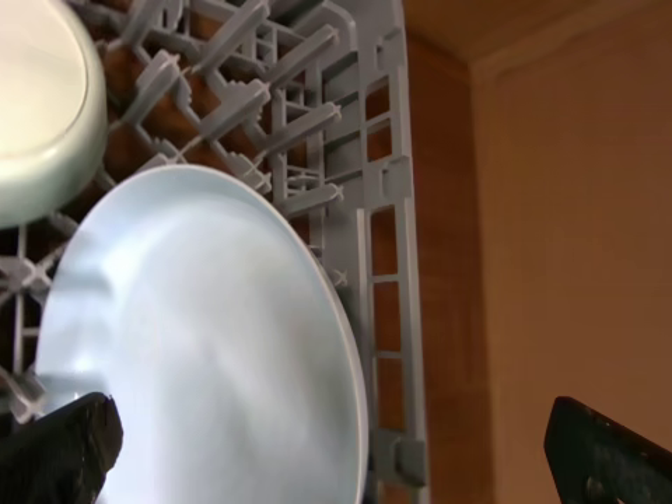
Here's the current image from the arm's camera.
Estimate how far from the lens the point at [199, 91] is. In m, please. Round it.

0.31 meters

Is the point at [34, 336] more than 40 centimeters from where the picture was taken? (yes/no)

No

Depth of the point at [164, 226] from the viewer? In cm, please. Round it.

20 centimeters

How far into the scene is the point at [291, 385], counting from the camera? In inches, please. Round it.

7 inches

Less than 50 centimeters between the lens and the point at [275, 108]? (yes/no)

Yes

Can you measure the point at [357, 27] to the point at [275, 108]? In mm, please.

87 millimeters

